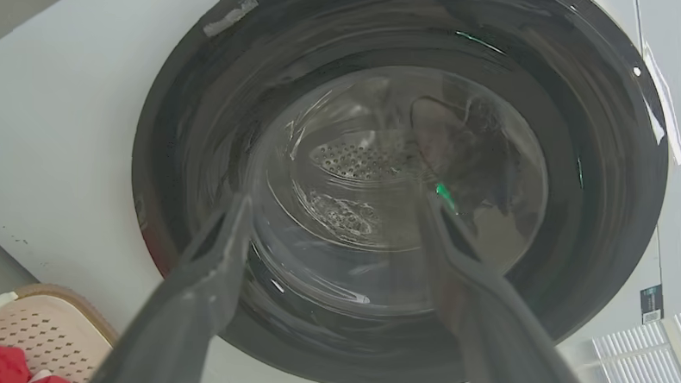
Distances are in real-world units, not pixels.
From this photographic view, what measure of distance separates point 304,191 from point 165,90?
190 millimetres

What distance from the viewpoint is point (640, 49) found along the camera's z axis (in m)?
0.358

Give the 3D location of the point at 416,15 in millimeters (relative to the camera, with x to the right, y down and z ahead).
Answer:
(58, -134, 317)

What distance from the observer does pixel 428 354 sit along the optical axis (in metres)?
0.507

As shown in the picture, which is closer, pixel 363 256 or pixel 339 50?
pixel 339 50

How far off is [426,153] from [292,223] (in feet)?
0.574

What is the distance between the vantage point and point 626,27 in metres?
0.348

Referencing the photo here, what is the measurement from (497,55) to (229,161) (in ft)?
0.829

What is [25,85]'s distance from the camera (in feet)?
1.324

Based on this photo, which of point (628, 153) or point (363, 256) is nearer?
point (628, 153)

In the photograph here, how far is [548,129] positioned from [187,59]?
31.1 centimetres

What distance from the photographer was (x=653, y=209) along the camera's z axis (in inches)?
15.46

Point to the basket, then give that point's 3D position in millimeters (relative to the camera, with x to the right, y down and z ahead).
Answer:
(34,316), at (-329, 135, 452)

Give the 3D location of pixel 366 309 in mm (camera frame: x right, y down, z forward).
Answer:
(33, 145, 527)

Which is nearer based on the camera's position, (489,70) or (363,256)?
(489,70)

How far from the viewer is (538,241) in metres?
0.439

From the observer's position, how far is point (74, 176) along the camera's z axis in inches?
17.96

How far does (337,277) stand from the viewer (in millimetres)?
527
